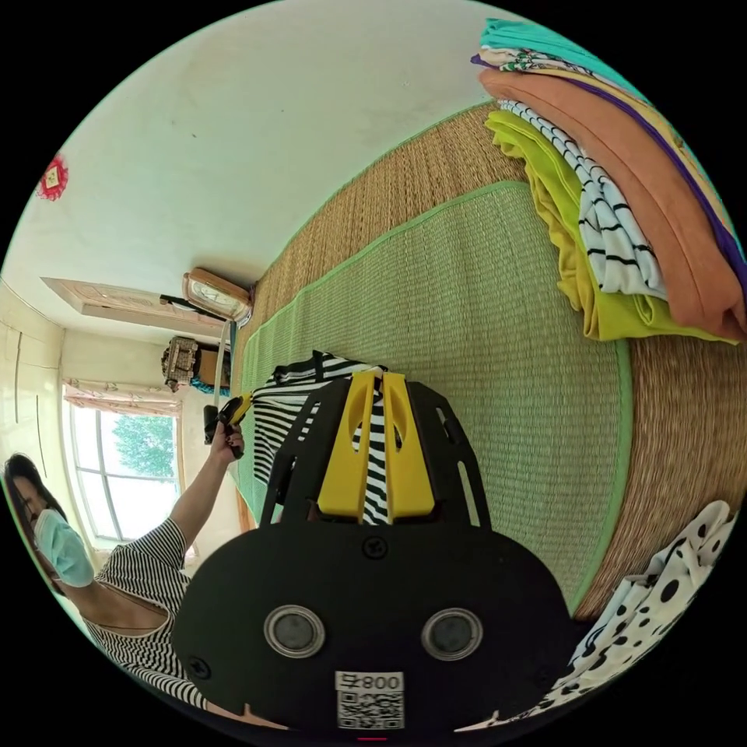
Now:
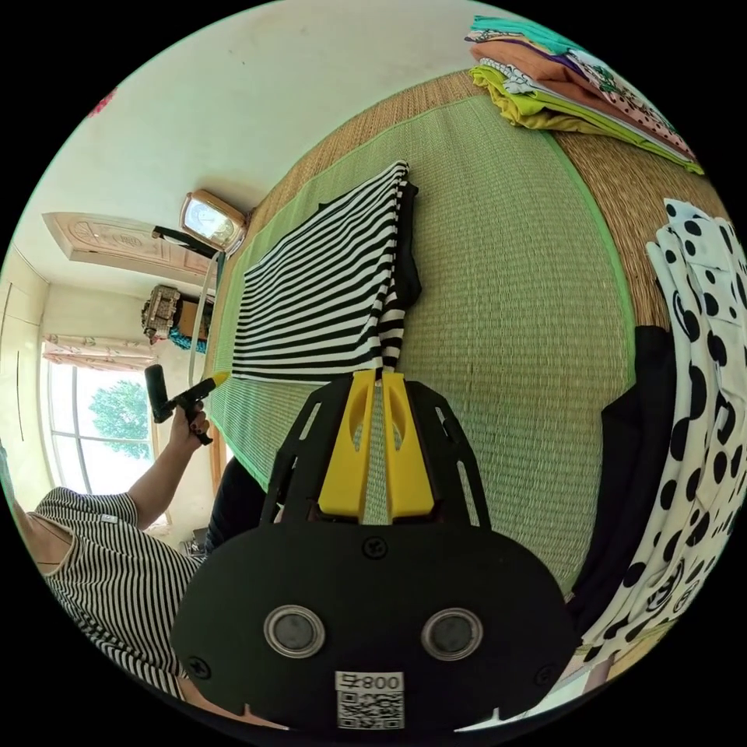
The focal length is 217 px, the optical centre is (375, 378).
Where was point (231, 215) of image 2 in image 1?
[233, 294]
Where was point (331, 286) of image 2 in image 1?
hidden
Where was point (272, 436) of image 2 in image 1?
hidden
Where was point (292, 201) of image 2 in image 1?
[289, 308]
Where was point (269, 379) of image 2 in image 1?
hidden
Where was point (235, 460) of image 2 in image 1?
hidden
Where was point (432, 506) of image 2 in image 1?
on the gripper
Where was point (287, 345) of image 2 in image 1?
hidden
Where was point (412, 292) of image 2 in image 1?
hidden
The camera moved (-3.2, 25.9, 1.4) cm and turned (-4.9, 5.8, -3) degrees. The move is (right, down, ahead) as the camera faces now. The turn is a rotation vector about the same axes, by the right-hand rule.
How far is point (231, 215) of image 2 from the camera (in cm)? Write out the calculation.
Match in image 1: (233, 294)
Lens distortion: too large to triangulate
Depth ≈ 68.9 cm
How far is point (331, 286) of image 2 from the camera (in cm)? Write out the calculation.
Match in image 1: hidden, so can't triangulate
Depth ≈ 29.2 cm
